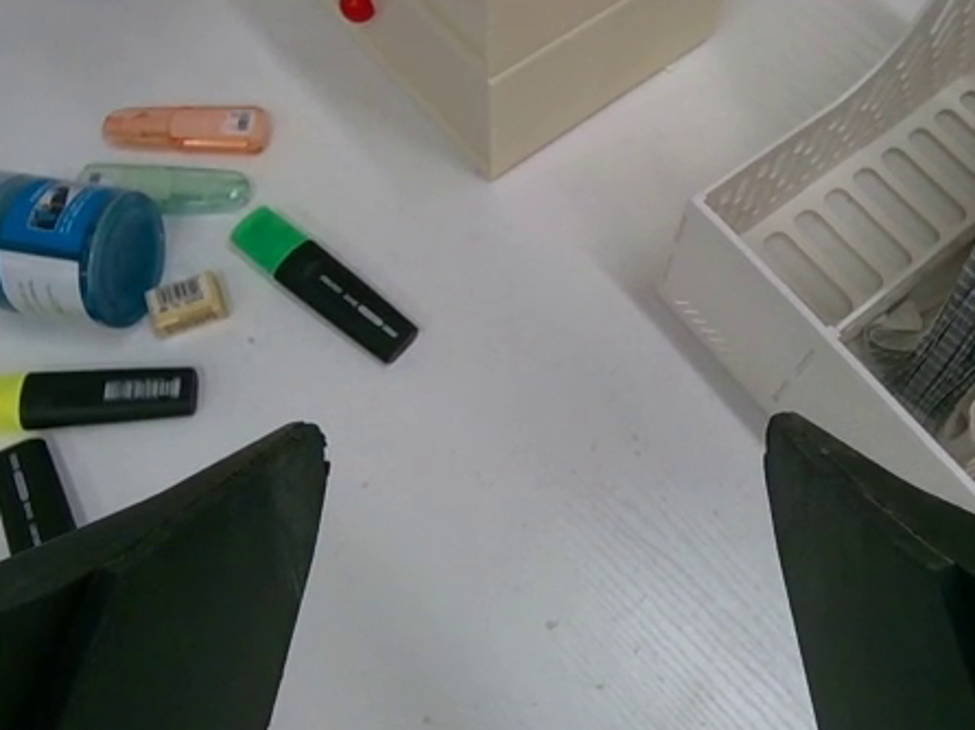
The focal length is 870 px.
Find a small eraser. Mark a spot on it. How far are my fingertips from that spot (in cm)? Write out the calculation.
Where the fingertips would meet: pixel (544, 437), depth ≈ 14.9 cm
Small eraser: pixel (189, 302), depth ≈ 41.0 cm
Ahead = object depth - fingertip depth = 41.0 - 14.9 = 26.1 cm
Right of the fingertips ≈ -17.9 cm
Down from the fingertips ≈ -3.0 cm
Distance = √(ahead² + right² + down²) = √(26.1² + (-17.9)² + (-3.0)²) = 31.8 cm
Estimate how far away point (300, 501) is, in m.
0.135
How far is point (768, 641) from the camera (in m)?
0.378
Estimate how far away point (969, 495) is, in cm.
32.3
